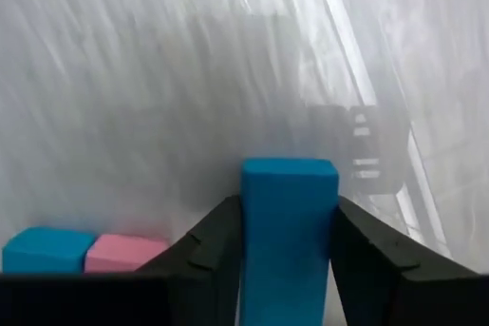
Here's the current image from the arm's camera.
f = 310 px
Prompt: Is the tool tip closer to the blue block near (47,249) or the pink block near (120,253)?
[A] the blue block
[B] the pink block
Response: [B] the pink block

